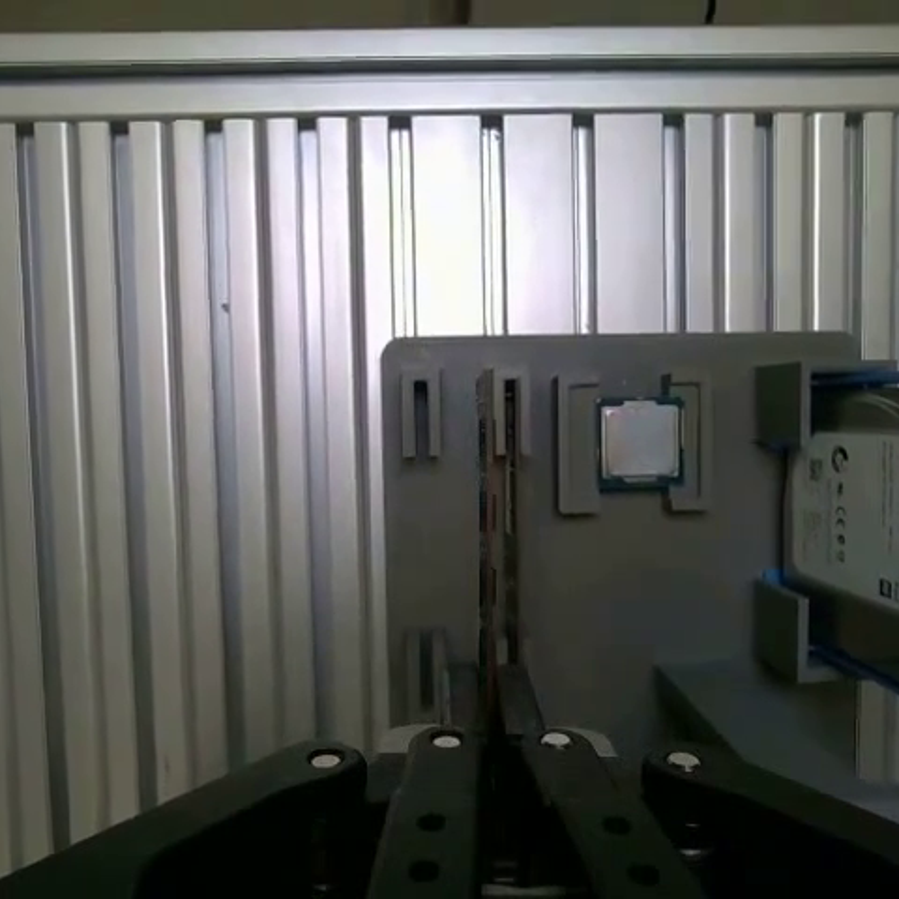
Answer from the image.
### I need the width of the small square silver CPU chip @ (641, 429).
Best guess: 3.4 cm.

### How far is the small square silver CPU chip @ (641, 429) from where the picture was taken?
30.3 cm.

